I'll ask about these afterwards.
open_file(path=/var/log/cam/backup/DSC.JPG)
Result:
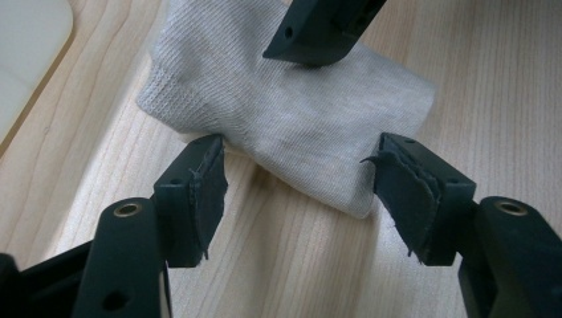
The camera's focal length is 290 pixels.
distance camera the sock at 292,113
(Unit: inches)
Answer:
3.5
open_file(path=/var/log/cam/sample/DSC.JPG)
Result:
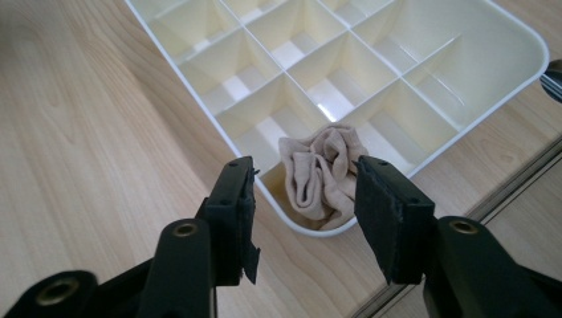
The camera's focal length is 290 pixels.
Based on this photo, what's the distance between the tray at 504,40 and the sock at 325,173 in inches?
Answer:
6.3
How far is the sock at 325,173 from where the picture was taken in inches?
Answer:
7.8
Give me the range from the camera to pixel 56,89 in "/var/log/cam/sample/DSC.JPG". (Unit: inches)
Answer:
11.4
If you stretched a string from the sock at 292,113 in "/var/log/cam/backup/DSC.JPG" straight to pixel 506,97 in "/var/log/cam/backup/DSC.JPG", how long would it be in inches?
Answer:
4.1
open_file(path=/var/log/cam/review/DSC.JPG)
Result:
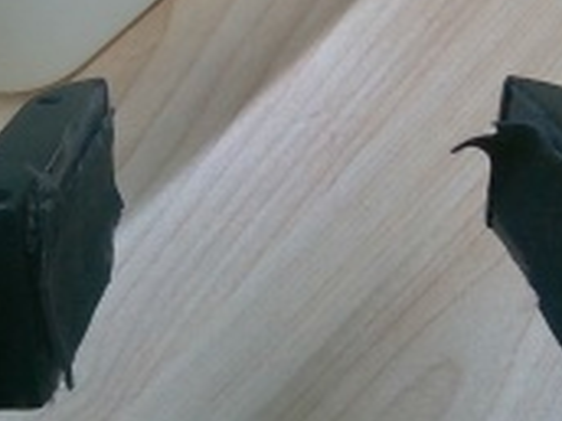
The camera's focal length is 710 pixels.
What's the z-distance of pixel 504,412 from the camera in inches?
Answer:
6.2
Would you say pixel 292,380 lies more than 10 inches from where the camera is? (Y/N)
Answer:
N
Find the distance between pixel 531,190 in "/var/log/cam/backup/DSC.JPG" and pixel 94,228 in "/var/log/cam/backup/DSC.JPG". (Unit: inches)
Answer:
6.9
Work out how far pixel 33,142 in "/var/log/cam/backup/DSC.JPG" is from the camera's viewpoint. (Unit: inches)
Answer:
5.1
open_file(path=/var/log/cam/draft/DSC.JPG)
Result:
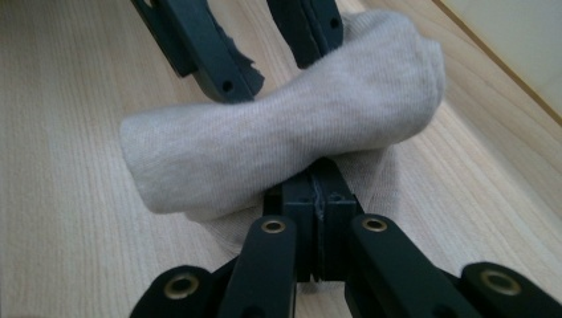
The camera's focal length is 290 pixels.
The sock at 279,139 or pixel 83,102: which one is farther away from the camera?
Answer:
pixel 83,102
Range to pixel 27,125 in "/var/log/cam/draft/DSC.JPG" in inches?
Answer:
5.4
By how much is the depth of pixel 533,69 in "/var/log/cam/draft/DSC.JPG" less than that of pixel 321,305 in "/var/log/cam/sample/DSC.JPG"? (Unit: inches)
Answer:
2.7
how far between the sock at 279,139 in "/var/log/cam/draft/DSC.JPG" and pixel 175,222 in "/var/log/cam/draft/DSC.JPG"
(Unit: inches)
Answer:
2.7
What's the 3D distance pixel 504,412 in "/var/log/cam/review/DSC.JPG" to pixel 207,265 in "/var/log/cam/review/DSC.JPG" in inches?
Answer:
2.9
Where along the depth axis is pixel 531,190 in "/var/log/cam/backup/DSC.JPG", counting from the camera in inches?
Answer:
4.4
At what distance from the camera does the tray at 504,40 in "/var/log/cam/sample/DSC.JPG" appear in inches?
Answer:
8.0
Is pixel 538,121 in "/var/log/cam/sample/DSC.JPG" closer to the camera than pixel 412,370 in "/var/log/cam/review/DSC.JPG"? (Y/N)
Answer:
N
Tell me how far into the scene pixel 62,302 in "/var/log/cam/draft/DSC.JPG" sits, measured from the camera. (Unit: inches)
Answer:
4.1
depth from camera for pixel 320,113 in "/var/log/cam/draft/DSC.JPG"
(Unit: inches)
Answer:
2.8
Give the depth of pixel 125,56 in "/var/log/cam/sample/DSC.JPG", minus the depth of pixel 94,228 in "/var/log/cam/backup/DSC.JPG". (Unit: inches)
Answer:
7.1
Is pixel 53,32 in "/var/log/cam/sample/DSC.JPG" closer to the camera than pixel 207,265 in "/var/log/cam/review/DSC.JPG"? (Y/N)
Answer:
N
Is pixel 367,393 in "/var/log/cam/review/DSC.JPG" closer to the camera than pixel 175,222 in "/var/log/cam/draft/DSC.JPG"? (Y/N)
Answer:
N
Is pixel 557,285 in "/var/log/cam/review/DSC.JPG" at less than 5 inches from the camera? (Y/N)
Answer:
Y
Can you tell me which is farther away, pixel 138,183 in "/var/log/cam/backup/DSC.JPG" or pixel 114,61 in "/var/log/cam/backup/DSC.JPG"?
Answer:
pixel 114,61 in "/var/log/cam/backup/DSC.JPG"
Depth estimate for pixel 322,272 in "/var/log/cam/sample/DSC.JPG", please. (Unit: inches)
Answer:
8.5
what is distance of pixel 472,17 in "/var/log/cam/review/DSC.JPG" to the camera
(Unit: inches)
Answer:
7.7
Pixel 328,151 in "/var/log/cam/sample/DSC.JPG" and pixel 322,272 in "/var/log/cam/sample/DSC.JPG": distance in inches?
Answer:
3.6
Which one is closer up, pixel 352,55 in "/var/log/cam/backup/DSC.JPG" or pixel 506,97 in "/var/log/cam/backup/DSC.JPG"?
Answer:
pixel 352,55 in "/var/log/cam/backup/DSC.JPG"
